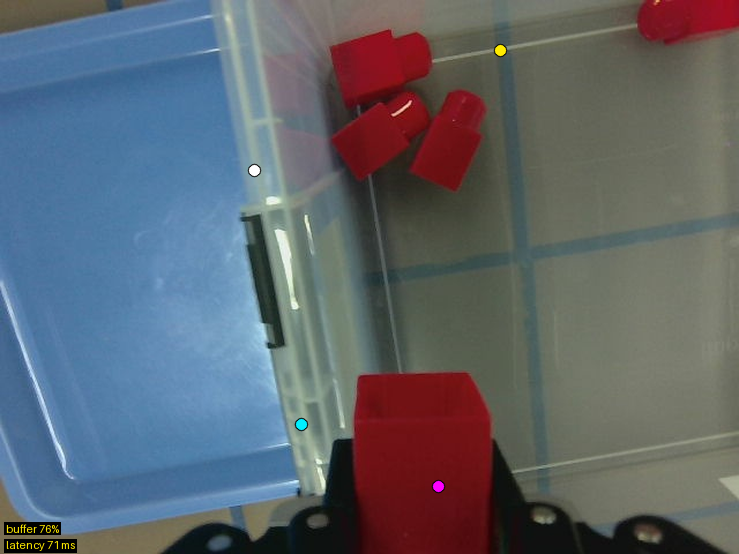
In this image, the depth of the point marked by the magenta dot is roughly 0.125 m.
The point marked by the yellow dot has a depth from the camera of 0.342 m.
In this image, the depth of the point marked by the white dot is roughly 0.191 m.
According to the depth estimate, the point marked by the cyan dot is 0.209 m from the camera.
